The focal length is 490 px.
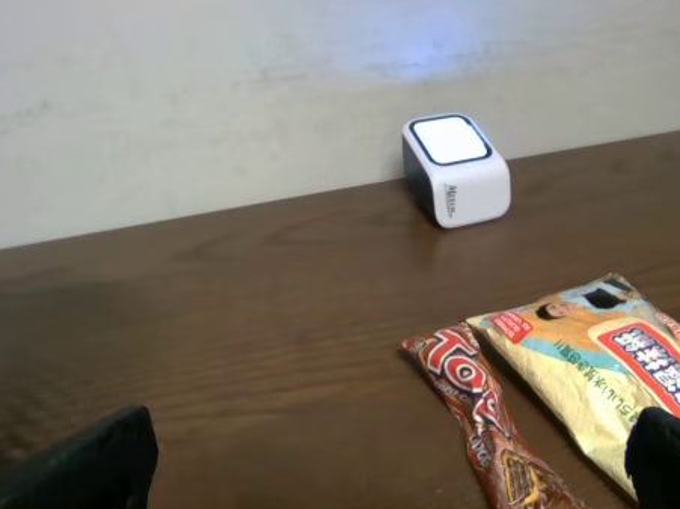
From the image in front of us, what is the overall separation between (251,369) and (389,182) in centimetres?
34.6

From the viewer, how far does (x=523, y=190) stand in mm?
573

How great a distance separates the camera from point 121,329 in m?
0.426

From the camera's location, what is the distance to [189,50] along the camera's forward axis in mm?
529

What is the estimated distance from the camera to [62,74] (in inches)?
20.33

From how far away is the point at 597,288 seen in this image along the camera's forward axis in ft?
1.112

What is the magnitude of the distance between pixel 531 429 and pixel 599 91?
546 mm

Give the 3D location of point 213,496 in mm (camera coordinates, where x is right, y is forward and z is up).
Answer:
(-70, 278, -135)

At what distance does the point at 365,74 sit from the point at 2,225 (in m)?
0.436

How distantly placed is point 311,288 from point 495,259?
17.4 centimetres

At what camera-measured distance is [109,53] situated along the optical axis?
1.692ft

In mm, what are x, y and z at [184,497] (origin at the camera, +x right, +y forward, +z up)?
(-86, 279, -136)

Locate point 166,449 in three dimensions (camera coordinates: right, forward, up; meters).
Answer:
(-0.106, 0.310, -0.120)

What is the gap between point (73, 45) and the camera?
0.507 metres

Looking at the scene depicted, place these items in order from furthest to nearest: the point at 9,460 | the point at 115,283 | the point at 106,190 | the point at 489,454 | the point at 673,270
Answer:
the point at 106,190, the point at 115,283, the point at 673,270, the point at 9,460, the point at 489,454

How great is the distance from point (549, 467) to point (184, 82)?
1.638 feet

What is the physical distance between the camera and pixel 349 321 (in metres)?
0.397

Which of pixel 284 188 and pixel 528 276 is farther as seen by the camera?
pixel 284 188

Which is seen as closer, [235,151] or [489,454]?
[489,454]

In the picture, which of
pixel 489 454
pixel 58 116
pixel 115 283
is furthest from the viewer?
pixel 58 116

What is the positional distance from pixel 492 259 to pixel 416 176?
0.431 ft

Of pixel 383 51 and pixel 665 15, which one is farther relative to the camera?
pixel 665 15

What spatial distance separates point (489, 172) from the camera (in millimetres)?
487
